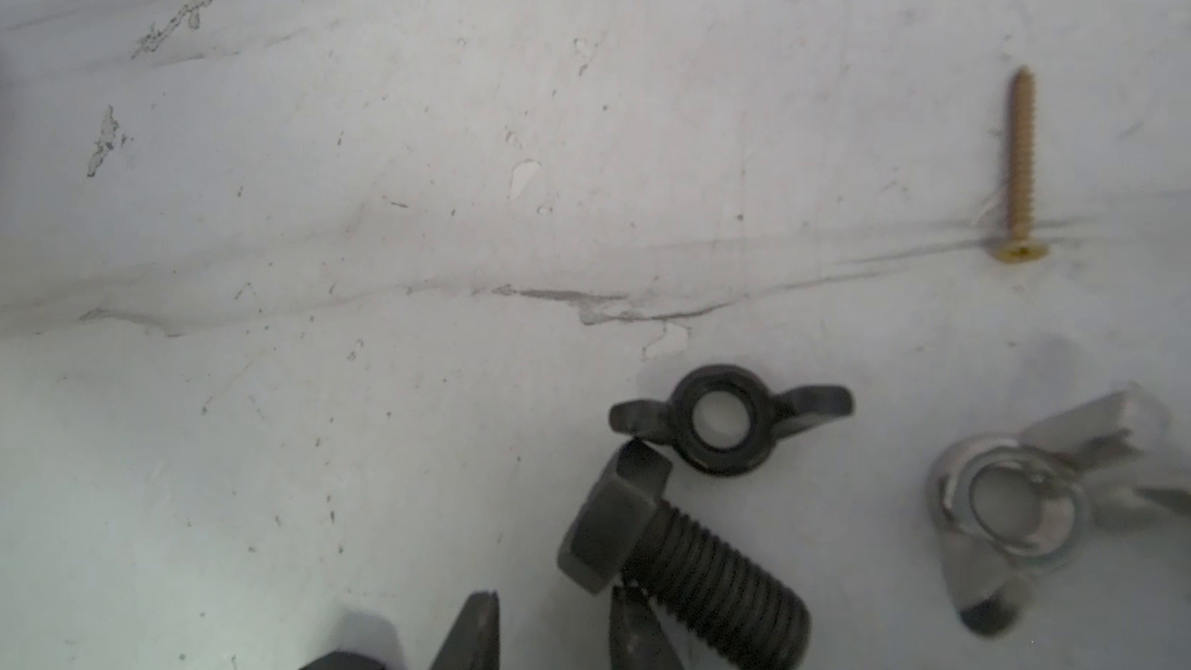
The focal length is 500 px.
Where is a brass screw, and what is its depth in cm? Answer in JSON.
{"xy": [1021, 163], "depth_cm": 9.4}
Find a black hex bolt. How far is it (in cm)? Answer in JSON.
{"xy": [682, 562], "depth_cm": 8.5}
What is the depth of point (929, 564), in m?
0.09
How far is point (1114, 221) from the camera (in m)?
0.09
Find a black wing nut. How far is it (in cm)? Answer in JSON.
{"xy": [732, 414], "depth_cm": 10.1}
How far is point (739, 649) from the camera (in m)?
0.08
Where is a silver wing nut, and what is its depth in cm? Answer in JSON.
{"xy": [1021, 510], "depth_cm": 8.2}
